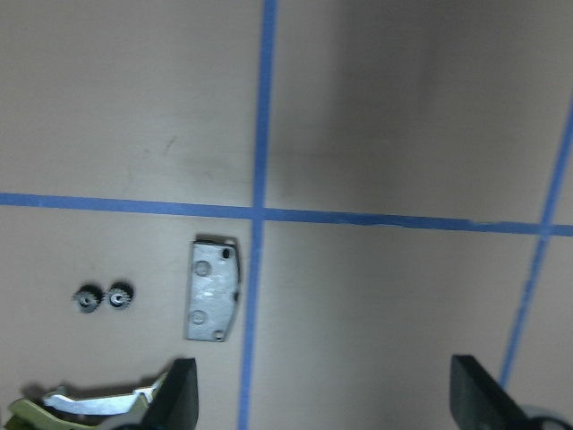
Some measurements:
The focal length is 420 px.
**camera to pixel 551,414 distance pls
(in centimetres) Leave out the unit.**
40.4

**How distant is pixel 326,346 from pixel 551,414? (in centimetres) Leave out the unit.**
23.8

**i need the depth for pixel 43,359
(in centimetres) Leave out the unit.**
36.6

